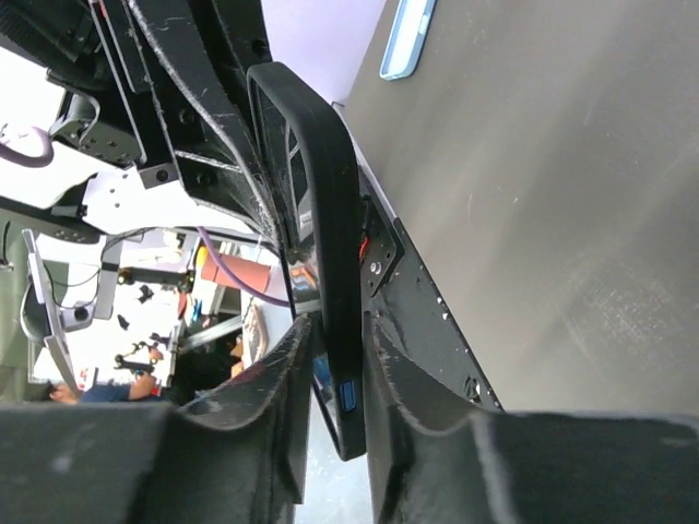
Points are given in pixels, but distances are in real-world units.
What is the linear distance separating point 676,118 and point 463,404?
220mm

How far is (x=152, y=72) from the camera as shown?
0.177 meters

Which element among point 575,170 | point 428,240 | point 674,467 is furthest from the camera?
point 428,240

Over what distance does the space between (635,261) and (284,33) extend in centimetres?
60.0

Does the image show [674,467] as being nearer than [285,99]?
Yes

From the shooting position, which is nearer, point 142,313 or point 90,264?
point 90,264

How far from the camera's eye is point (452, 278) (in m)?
0.354

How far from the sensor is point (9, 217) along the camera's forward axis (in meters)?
0.441

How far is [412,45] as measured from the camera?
1.582 ft

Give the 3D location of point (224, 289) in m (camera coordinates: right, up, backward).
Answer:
(-0.407, -0.079, -1.394)

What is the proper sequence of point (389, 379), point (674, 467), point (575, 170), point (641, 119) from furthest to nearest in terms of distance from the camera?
point (575, 170) > point (641, 119) > point (389, 379) > point (674, 467)

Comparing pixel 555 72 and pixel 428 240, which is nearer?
pixel 555 72

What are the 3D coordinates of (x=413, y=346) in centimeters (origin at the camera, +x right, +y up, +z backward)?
(5.7, -7.2, -38.2)

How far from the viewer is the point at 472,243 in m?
0.339

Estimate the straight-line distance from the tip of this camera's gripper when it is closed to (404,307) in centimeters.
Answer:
26.5

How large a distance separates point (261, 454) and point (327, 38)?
701 mm

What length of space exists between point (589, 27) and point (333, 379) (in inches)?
11.03

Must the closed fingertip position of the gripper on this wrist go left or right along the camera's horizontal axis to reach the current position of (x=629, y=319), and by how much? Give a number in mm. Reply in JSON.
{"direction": "right", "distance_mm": 146}

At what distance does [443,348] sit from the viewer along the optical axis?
34.5 centimetres

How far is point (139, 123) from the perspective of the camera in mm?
202

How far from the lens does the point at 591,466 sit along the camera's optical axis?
0.032 metres

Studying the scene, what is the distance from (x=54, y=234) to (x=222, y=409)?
51.3cm

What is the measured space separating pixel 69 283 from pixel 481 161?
0.782 meters

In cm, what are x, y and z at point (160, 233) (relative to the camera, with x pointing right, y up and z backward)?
(-57.3, 9.9, -129.0)

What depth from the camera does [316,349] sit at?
136 millimetres

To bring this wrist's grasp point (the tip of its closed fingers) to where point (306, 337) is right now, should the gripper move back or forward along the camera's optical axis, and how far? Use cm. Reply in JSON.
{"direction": "back", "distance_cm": 2.8}

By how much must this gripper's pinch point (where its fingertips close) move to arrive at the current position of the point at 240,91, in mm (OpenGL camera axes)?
(-40, 90, -22)
